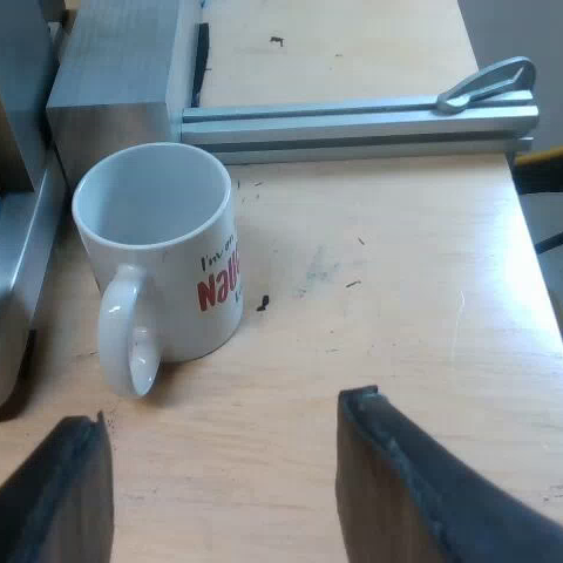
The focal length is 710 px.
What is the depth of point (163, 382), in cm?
39.8
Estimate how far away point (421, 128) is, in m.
0.479
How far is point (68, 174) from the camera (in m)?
0.478
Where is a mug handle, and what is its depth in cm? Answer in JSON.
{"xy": [129, 348], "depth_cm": 33.8}
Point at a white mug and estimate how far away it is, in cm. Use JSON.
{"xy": [153, 205], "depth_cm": 41.0}
